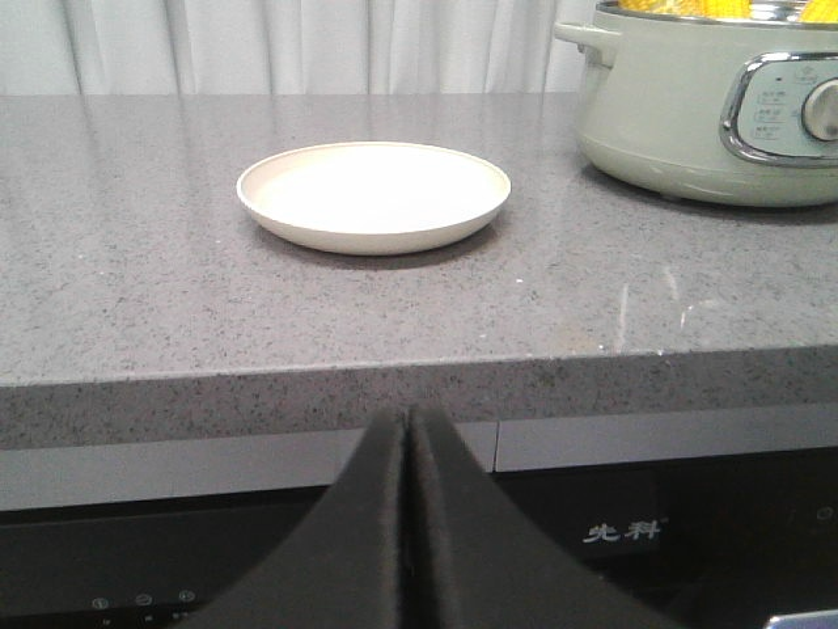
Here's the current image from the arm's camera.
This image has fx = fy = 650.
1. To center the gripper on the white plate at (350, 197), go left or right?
Looks like left.
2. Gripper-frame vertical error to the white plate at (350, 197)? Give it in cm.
It's 4.8 cm down in the gripper's frame.
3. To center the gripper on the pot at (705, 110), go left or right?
Looks like right.
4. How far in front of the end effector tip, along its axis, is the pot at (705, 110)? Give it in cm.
The pot at (705, 110) is 35.6 cm ahead.
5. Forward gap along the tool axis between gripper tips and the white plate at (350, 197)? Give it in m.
0.390 m or so.
